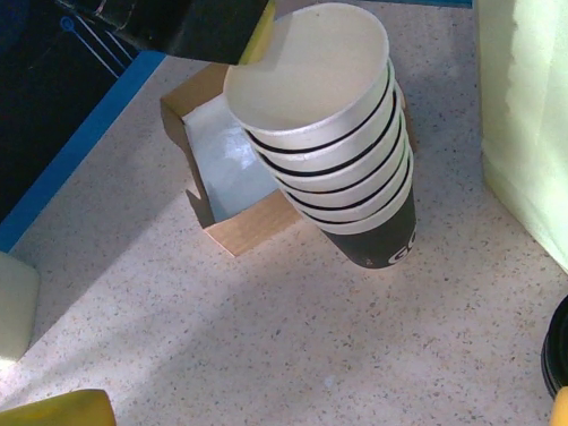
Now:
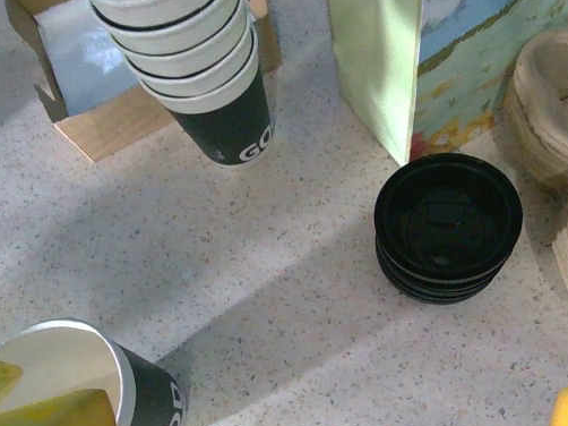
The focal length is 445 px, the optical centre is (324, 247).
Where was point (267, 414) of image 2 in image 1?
out of view
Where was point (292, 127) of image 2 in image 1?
[432, 220]
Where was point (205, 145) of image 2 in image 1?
[348, 251]
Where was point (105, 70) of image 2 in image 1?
[244, 166]
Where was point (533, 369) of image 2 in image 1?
out of view
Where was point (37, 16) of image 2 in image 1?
[185, 117]
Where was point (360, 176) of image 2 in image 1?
[513, 276]
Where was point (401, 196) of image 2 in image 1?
out of view
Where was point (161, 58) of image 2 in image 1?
[319, 191]
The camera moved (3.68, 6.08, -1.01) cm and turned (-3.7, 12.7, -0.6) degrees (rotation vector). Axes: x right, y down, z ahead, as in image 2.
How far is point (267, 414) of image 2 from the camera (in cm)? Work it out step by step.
Same point in image 1: out of view, so can't triangulate
Depth: about 30.9 cm
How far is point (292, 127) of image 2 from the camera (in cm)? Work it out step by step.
Same point in image 1: (432, 220)
Lens distortion: small
Without the rotation = (432, 220) rotated by (3.7, -12.7, 0.6) degrees = (332, 193)
Shift in y = 193 - 127 = 66 px
Pixels from centre = 193 - 247 = -54 px
Depth = (focal length * move down - pixels from centre * move ahead) / shift = (445 * 6.08 - (-54) * (-1.01)) / 66 = (2705.6 - 54.54) / 66 = 2651.06 / 66 = 40.2 cm
